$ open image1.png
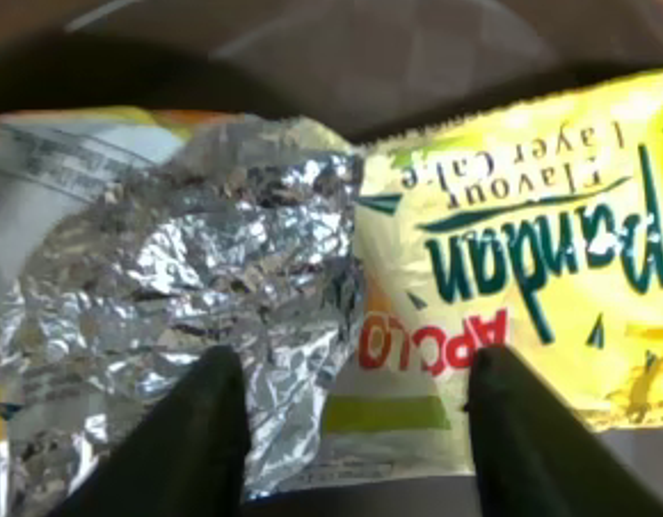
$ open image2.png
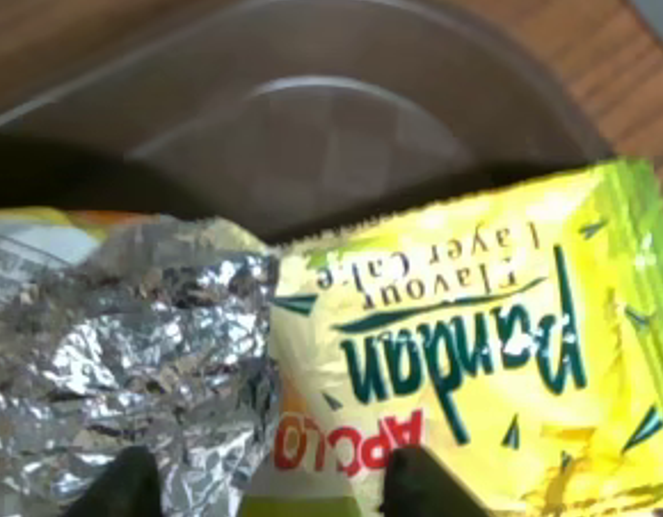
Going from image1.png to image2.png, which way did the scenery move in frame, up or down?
Down.

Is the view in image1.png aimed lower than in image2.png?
Yes.

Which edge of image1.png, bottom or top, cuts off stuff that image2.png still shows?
Top.

